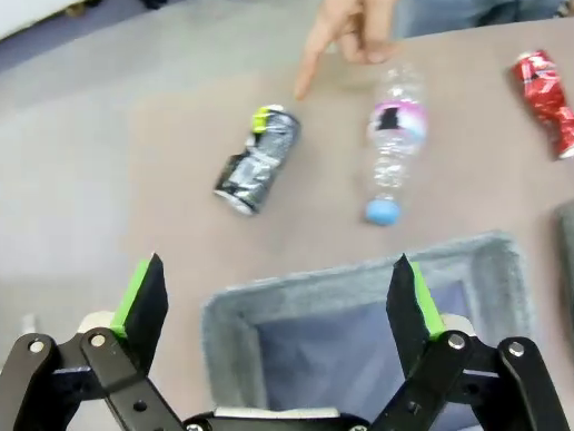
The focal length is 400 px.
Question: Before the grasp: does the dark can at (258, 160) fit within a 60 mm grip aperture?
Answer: yes

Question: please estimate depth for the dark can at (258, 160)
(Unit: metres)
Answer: roughly 0.405 m

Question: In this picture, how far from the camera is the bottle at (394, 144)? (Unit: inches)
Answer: roughly 14.9 in

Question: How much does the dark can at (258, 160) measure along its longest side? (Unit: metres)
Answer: roughly 0.112 m

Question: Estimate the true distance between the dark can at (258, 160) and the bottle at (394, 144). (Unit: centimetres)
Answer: roughly 13.6 cm

